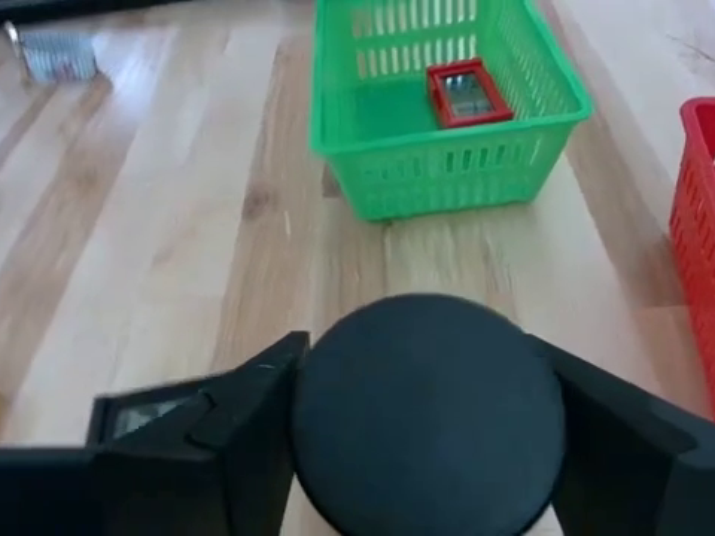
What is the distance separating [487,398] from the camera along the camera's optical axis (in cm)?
7.6

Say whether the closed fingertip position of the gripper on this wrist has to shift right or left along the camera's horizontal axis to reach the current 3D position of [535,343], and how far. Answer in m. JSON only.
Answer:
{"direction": "right", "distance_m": 0.019}

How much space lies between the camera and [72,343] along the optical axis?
0.23 meters

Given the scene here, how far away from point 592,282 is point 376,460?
6.51 inches

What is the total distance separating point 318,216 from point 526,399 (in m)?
0.19

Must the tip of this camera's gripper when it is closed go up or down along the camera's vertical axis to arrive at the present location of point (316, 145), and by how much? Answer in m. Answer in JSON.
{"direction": "up", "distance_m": 0.069}

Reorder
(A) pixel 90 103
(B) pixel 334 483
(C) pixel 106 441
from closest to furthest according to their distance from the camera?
(B) pixel 334 483
(C) pixel 106 441
(A) pixel 90 103

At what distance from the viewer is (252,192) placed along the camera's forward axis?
10.75 inches

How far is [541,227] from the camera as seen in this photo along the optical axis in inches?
8.92

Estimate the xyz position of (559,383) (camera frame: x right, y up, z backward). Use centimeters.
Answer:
(3.4, -2.0, -8.1)

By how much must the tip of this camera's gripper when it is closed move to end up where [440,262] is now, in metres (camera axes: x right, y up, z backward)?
(0.026, 0.022, -0.114)

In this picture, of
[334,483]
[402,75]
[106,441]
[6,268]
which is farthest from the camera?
[402,75]

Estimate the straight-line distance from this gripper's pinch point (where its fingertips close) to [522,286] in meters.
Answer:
0.12

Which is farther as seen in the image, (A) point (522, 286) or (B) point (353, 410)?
(A) point (522, 286)

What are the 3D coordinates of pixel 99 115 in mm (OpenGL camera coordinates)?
(-187, 110, -352)

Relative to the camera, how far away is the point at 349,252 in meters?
0.23

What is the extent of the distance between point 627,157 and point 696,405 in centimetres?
13.5

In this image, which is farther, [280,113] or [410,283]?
[280,113]

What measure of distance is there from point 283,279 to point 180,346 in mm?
55

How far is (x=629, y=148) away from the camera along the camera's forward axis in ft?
0.82

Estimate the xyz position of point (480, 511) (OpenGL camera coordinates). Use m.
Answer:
(0.017, -0.034, -0.067)

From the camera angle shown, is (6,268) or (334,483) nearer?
(334,483)

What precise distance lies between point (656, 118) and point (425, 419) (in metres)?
0.26

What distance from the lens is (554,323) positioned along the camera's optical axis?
195mm

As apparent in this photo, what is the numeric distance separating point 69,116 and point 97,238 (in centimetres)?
14.6

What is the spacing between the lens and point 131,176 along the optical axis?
0.30 meters

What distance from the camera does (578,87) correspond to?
193mm
